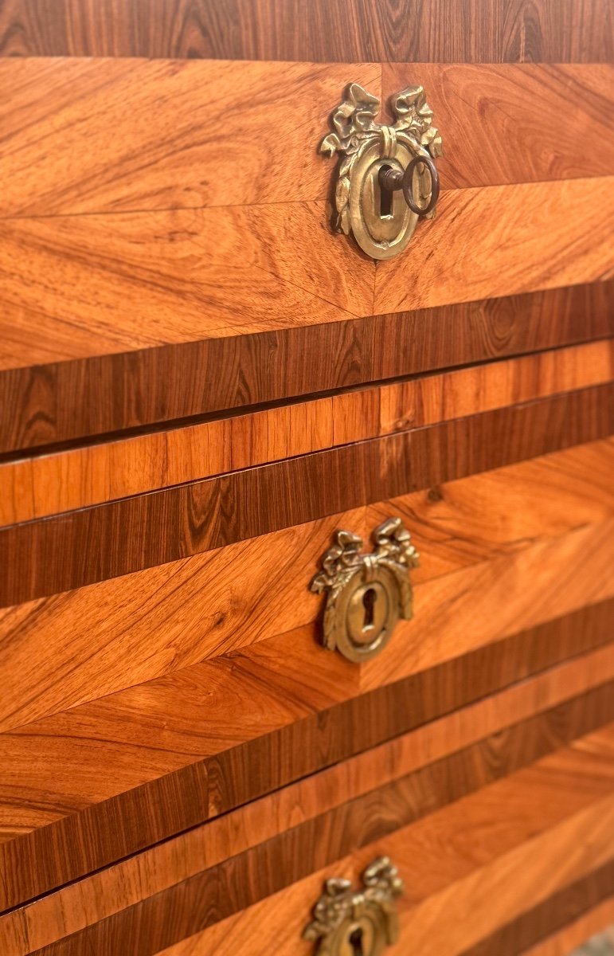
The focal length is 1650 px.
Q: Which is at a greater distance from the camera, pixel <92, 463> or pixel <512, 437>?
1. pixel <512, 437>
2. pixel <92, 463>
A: 1.
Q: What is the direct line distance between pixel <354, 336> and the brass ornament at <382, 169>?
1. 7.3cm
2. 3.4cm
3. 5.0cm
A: 1.
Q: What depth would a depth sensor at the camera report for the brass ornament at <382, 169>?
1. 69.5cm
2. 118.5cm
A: 1.
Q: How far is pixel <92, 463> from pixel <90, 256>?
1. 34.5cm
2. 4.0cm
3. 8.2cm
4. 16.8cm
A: 3.
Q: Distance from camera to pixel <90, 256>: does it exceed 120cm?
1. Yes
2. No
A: 2.
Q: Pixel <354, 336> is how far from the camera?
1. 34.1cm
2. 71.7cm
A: 2.
